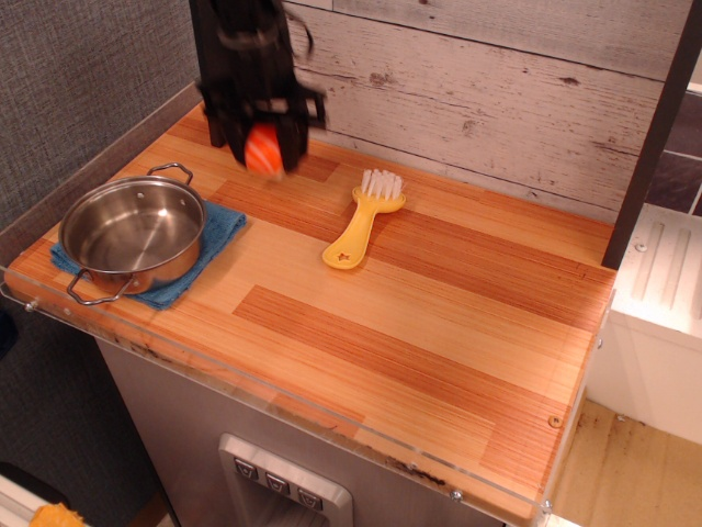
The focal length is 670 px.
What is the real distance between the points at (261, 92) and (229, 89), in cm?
2.8
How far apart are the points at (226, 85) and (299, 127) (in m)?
0.063
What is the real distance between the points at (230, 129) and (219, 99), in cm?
2.3
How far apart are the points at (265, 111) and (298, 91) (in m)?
0.033
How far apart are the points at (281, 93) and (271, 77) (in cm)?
1.4
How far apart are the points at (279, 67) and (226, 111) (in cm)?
5.2
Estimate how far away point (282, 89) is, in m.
0.482
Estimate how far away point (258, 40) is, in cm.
44.1
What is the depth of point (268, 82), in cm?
46.8
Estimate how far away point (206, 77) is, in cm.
50.0
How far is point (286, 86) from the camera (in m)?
0.485
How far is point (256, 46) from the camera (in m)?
0.443
